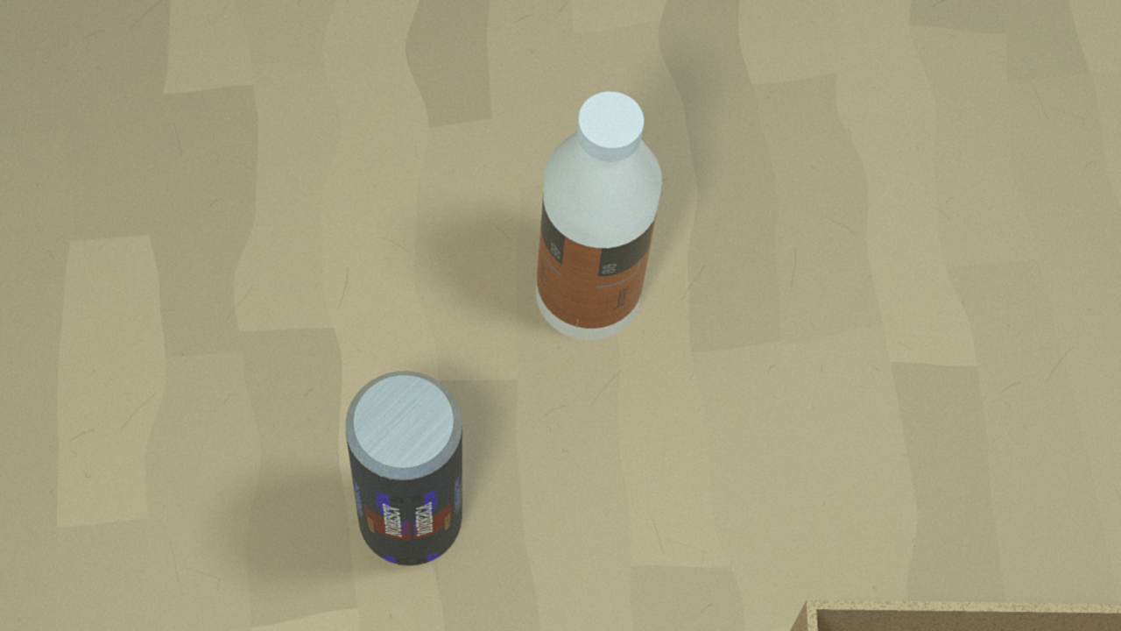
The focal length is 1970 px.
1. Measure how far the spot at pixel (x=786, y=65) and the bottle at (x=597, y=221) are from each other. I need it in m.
Approx. 0.250m.
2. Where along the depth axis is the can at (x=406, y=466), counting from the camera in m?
Approx. 0.882m.
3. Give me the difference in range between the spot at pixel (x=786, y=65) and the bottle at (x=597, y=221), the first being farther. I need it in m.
Approx. 0.199m.
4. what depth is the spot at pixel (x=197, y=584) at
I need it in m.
Approx. 0.993m.
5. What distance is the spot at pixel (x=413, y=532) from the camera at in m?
Approx. 0.950m.
